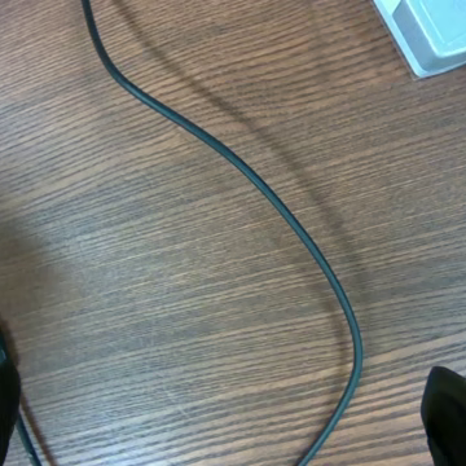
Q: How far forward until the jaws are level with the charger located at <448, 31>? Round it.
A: Approximately 11 cm.
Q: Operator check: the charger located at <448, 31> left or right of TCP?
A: It's right for the charger located at <448, 31>.
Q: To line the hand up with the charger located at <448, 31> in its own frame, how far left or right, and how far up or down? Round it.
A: It's 9 cm right and 7 cm up in the gripper's frame.
